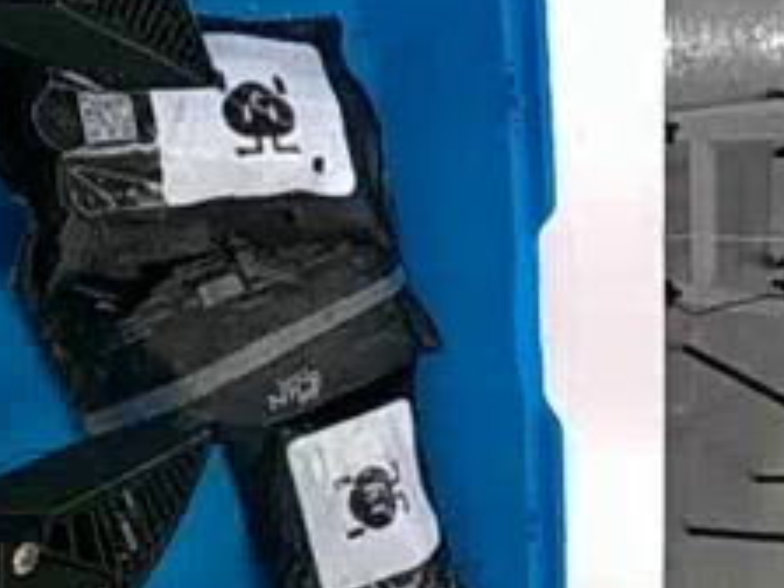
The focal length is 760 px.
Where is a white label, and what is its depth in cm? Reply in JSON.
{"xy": [351, 463], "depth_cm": 29.7}
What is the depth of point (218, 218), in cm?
24.3
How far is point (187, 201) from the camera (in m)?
0.230
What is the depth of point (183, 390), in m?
0.246
